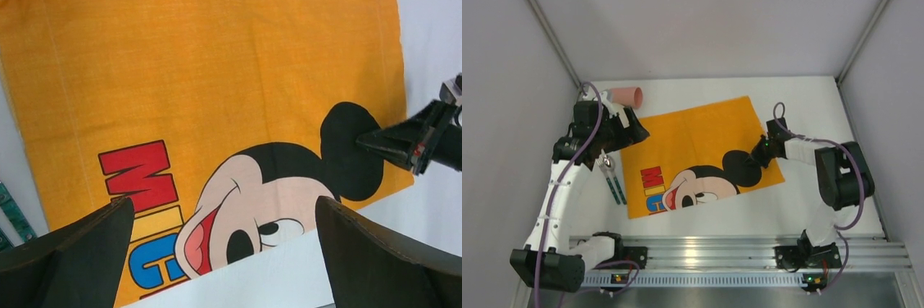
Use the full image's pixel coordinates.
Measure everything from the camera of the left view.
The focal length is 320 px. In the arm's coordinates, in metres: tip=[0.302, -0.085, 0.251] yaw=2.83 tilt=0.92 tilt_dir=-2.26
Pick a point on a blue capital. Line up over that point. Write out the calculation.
Blue capital: pixel (152, 272)
Where the gripper would land: (134, 174)
Gap right in the image ~ 0.021 m
Gap up in the image ~ -0.117 m
Image right, in the arm's axes = (cos(yaw), sin(yaw)) = (cos(2.83), sin(2.83)) = (-0.952, 0.307)
Image up, in the arm's axes = (-sin(yaw), cos(yaw)) = (-0.307, -0.952)
Move = gap right * image right + gap up * image up = 0.021 * (-0.952, 0.307) + (-0.117) * (-0.307, -0.952) = (0.016, 0.118) m
Goal = tip + move = (0.302, -0.085) + (0.016, 0.118) = (0.318, 0.033) m
Length of the move = sqrt(0.016**2 + 0.118**2) = 0.119 m
Lined up to begin with (within 0.02 m)? 0.119 >= 0.02, so no
